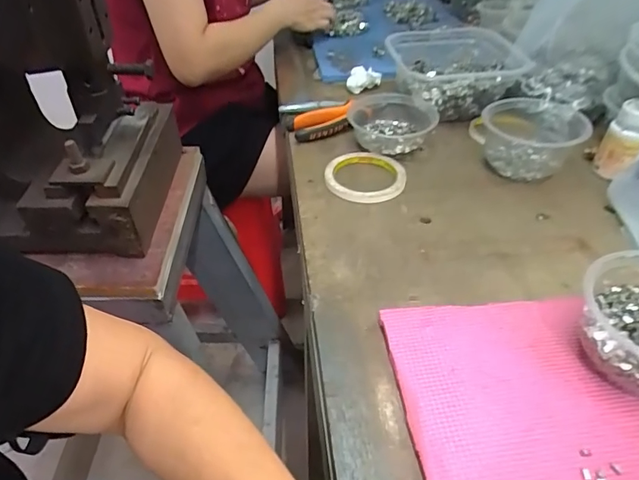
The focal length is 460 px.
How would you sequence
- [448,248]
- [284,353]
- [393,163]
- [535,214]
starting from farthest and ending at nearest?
[284,353]
[393,163]
[535,214]
[448,248]

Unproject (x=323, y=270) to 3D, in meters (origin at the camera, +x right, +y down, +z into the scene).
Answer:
(0.003, 0.031, 0.468)

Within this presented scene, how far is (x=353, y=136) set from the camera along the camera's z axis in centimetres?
63.2

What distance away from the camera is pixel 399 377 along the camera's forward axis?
368 millimetres

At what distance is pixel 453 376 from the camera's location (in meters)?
0.367

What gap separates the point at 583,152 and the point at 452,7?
0.596 meters

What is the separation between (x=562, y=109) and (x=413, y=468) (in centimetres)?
54.6

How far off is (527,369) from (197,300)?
0.987 metres

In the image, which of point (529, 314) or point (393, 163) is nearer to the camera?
point (529, 314)

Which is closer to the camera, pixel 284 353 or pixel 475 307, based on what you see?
pixel 475 307

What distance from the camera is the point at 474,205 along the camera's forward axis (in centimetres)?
55.5

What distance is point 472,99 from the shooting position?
26.57 inches

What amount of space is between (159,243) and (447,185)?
35.3 cm

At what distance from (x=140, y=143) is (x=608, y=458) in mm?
552

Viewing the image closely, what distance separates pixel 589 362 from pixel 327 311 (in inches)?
8.39

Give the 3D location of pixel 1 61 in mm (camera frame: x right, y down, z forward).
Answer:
(-298, -167, 417)

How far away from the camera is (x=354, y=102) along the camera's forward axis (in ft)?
2.195

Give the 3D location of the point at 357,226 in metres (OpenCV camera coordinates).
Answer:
(0.041, -0.014, 0.523)

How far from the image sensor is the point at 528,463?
31.9 cm

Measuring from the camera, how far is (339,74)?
2.602ft

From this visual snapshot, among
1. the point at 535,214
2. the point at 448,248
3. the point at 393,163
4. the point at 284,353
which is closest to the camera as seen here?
the point at 448,248

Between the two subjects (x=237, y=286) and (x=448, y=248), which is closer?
(x=448, y=248)

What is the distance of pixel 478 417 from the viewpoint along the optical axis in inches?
13.55
